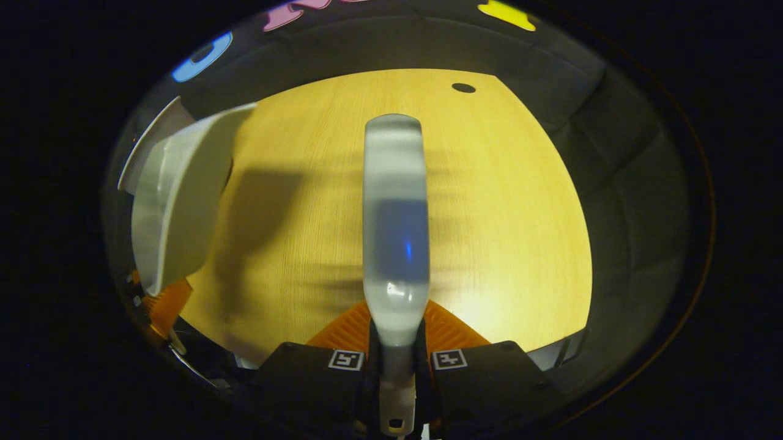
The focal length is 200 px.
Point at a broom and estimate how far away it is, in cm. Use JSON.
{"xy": [394, 226], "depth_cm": 10.0}
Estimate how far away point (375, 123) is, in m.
0.109
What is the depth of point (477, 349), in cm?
6.6
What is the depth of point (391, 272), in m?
0.097
